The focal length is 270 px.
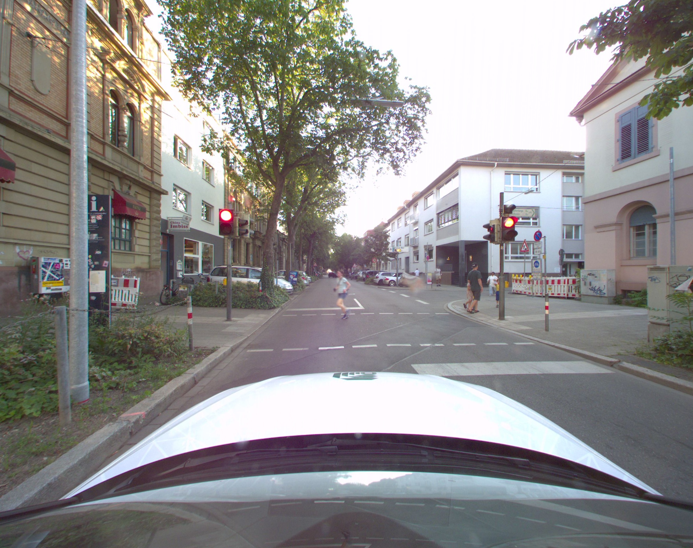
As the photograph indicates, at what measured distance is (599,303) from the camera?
34.9 ft

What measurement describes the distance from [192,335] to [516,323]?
812 cm

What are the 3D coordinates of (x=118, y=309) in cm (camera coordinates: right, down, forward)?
(-268, 41, 318)

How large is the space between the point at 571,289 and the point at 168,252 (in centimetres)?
2096

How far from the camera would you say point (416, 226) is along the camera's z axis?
114 feet

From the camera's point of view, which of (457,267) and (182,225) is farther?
(457,267)

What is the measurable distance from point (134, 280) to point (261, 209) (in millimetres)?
5132

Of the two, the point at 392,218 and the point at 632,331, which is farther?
the point at 392,218

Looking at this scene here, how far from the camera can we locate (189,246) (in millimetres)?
19728

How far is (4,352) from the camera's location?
3050mm

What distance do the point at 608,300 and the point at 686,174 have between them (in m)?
4.76

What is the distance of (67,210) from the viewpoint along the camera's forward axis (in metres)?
8.73

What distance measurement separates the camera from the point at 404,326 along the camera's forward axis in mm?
7110

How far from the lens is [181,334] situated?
446 cm

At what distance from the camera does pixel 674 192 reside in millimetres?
8776

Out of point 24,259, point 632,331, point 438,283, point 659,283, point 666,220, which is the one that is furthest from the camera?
point 438,283

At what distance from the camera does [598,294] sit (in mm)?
10862

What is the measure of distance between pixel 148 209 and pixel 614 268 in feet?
66.5

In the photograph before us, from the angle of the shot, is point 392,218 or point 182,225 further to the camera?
point 392,218

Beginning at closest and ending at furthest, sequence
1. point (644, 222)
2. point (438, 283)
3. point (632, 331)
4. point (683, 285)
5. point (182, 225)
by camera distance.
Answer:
point (683, 285) → point (632, 331) → point (644, 222) → point (182, 225) → point (438, 283)

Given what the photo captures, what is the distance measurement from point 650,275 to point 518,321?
10.4 ft

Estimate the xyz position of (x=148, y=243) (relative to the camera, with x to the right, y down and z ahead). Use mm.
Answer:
(-9229, -1402, 12576)

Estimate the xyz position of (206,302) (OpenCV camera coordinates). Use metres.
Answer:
(-5.22, 1.05, 10.06)
